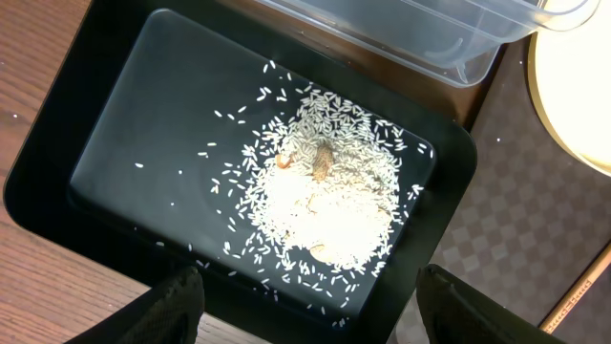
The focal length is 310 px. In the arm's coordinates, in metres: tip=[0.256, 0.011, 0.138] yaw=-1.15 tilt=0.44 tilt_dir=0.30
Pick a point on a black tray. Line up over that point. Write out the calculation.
Black tray: at (41, 209)
Spot straight below the gripper: (295, 212)
Offset right in the picture ≈ -0.178 m
Offset up in the picture ≈ 0.004 m
Picture right, in the arm's axes = (cos(yaw), sin(yaw)) = (cos(-1.15), sin(-1.15)) = (0.408, -0.913)
Picture up, in the arm's axes = (-sin(yaw), cos(yaw)) = (0.913, 0.408)
Move = offset right · picture right + offset up · picture up = -0.178 · (0.408, -0.913) + 0.004 · (0.913, 0.408) = (-0.069, 0.164) m
Goal = tip + move = (0.256, 0.011) + (-0.069, 0.164) = (0.187, 0.175) m
Distance to move = √((-0.069)² + 0.164²) = 0.178 m
Lined up to begin with (within 0.02 m)? 0.178 ≥ 0.02, so no
